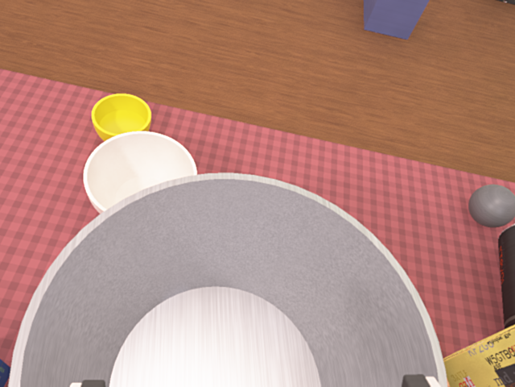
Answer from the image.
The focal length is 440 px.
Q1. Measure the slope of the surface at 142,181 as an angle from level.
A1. 1°

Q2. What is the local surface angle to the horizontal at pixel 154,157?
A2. 58°

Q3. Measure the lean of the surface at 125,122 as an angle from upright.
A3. 90°

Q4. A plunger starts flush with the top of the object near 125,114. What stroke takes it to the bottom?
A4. 0.018 m

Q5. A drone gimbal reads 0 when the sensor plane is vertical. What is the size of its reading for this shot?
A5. 54°

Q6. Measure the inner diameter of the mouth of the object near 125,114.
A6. 0.051 m

